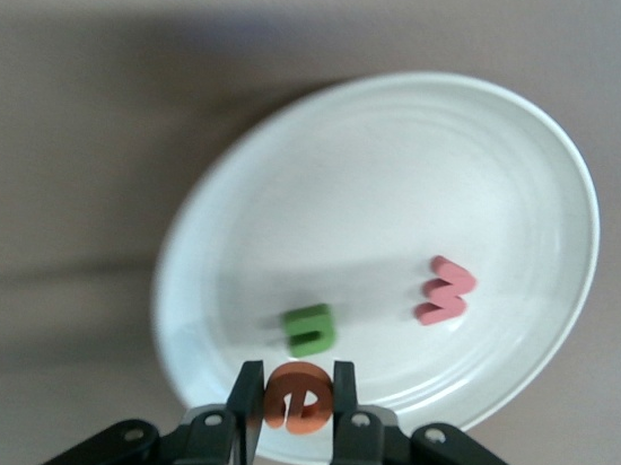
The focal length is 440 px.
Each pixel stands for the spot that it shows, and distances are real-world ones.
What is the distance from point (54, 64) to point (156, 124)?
0.037m

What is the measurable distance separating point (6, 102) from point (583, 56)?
0.753ft

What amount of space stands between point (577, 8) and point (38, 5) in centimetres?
20.3

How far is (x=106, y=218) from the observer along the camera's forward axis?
179 millimetres

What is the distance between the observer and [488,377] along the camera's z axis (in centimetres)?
23.6

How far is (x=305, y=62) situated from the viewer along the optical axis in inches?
6.55

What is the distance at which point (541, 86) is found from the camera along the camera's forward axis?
0.187 meters

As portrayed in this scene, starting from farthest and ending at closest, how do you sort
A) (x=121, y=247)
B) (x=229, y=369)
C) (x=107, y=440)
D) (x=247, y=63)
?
1. (x=229, y=369)
2. (x=121, y=247)
3. (x=247, y=63)
4. (x=107, y=440)

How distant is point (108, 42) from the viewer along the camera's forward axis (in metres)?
0.153

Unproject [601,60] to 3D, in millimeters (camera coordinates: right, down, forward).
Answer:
(129, -77, 186)

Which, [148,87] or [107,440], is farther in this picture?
[148,87]

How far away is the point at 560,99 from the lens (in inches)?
7.52

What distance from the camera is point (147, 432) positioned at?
0.113 metres

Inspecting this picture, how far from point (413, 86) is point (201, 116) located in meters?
0.081

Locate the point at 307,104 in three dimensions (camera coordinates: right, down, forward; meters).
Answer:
(-0.001, -0.044, 0.151)

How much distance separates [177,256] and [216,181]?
3.4 centimetres

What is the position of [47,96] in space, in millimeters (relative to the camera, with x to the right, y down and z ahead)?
(-93, -48, 157)

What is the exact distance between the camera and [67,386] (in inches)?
8.27

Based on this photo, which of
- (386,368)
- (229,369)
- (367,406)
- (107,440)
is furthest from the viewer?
(386,368)

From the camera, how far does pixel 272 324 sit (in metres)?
0.210

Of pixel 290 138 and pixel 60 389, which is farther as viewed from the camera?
pixel 60 389

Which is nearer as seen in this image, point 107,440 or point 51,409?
point 107,440

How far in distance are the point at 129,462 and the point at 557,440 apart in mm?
307
